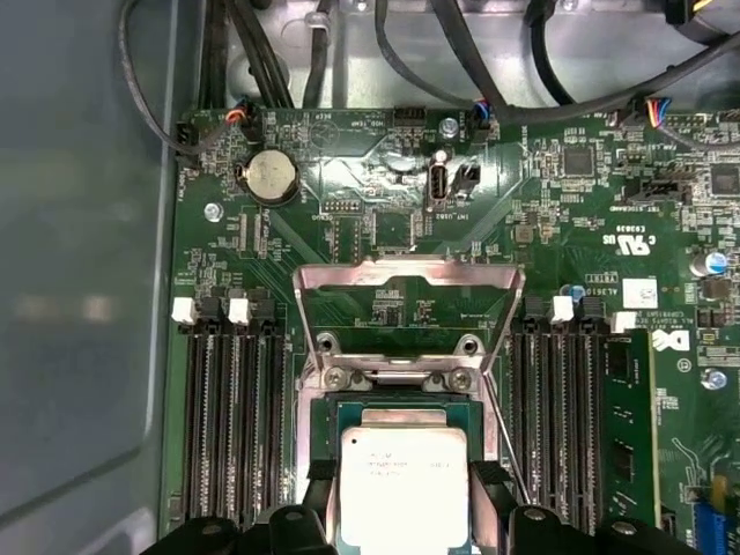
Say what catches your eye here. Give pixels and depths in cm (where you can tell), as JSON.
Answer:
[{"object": "cpu cover", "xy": [405, 279]}, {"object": "green module", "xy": [619, 428], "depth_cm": 15.8}]

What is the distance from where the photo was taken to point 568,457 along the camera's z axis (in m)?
0.17

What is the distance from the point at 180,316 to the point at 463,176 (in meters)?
0.12

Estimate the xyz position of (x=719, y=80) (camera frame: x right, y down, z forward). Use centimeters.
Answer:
(15.2, -8.8, 19.6)

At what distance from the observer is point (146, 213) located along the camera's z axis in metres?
0.17

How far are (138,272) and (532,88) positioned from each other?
17.8 cm

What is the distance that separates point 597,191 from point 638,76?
6.2 cm

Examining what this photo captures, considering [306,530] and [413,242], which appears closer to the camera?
[306,530]

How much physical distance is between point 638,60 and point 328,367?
187mm

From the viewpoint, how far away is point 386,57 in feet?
0.67

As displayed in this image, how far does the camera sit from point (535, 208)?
18.1cm

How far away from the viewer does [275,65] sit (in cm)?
20.0

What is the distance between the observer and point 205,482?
17.2 cm

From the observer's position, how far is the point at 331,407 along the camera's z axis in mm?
164

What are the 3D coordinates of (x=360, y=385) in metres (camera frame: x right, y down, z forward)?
(-0.004, 0.037, 0.168)

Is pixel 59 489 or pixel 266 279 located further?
pixel 266 279

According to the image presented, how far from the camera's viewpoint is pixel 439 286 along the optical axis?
0.586ft

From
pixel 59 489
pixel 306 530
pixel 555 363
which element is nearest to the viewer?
pixel 306 530
